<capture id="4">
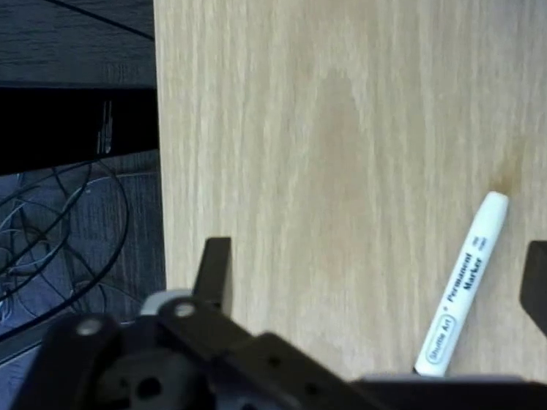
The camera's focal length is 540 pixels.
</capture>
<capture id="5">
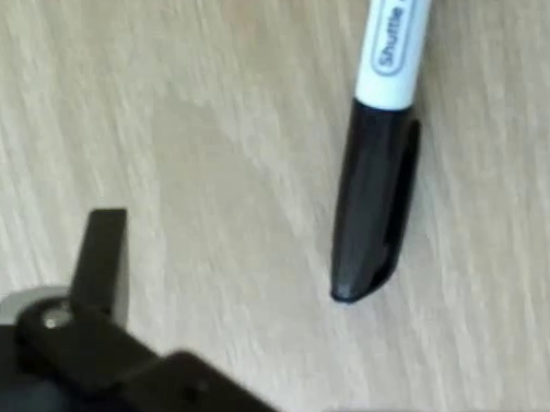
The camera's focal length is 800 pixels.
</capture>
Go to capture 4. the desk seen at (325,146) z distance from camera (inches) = 9.7
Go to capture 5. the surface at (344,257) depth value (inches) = 8.0
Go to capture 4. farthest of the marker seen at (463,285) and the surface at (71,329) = marker seen at (463,285)
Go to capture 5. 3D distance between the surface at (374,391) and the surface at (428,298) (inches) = 1.4
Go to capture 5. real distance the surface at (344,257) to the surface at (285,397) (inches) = 2.3
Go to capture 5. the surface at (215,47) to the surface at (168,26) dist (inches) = 0.5
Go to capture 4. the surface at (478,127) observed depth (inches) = 8.8
